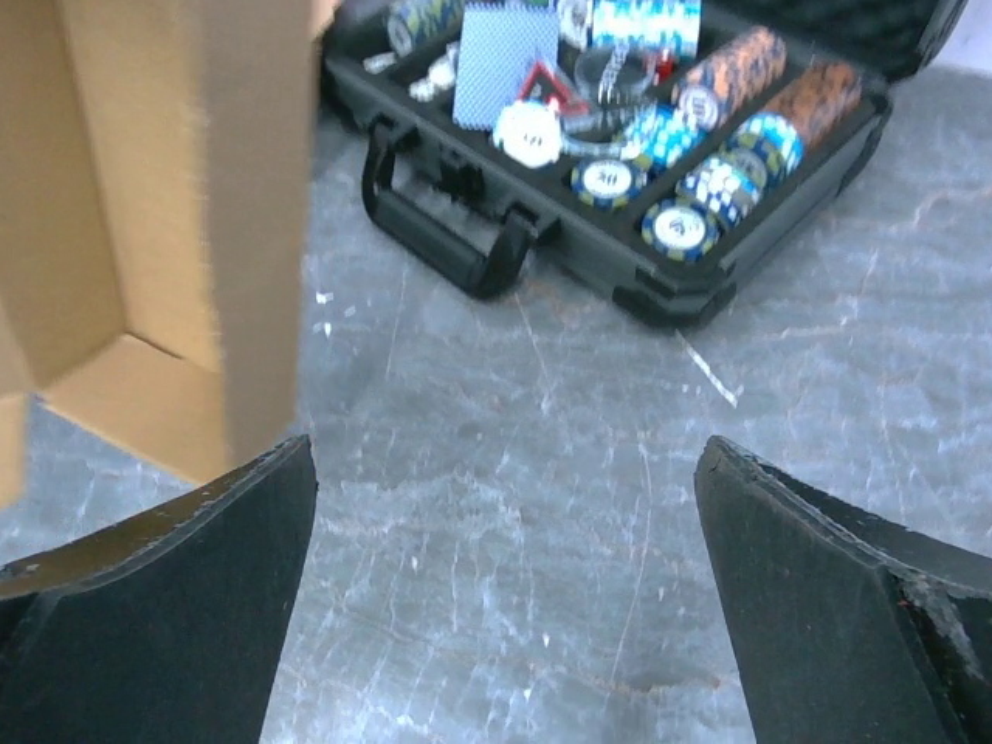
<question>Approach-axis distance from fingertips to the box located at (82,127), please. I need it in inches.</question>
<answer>4.7 in forward.</answer>
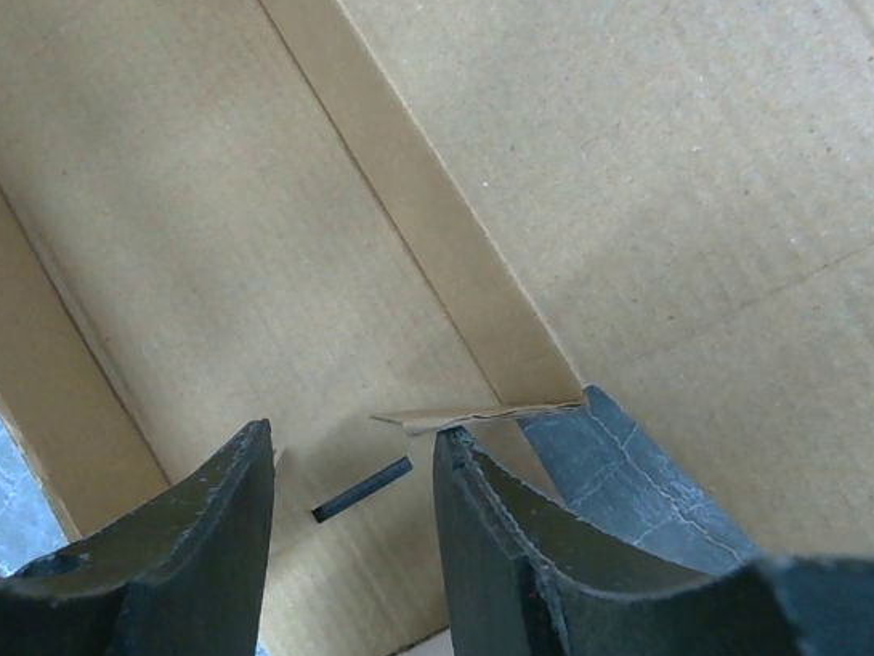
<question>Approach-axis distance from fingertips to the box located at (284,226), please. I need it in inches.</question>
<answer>2.5 in forward.</answer>
